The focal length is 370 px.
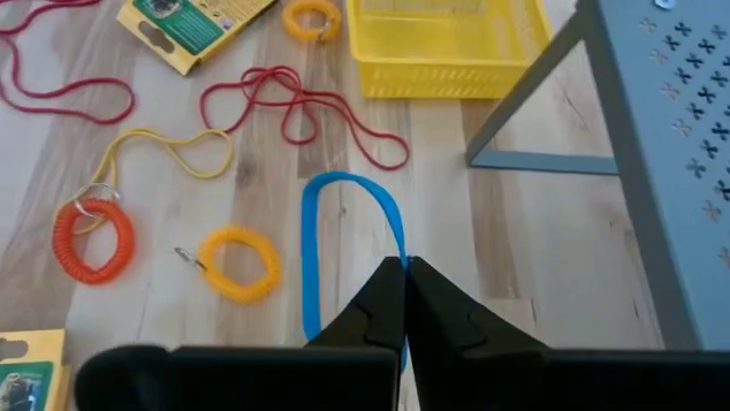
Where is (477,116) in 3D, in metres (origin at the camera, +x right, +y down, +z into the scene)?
(0.094, -0.075, 0.314)

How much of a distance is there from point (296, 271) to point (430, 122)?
0.524 ft

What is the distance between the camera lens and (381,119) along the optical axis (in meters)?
0.303

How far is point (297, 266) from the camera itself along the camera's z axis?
0.253m

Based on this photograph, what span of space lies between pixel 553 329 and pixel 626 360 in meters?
0.259

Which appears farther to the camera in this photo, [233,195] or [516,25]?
[516,25]

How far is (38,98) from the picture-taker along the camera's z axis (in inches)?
10.81

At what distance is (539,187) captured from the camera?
29.8 cm

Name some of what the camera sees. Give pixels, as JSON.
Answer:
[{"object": "blue rubber band", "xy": [342, 248]}]

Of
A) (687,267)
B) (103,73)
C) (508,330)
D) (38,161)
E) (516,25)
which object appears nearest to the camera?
(508,330)

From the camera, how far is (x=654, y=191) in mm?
124

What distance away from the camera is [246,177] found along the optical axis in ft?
0.890

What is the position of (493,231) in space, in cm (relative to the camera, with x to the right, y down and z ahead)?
(9.6, 2.0, 27.9)

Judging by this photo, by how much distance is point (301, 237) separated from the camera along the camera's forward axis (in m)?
0.260

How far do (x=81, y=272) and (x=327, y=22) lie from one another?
0.266m

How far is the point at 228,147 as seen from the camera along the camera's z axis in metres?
0.276

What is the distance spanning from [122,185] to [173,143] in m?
0.045

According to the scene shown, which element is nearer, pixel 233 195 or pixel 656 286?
pixel 656 286
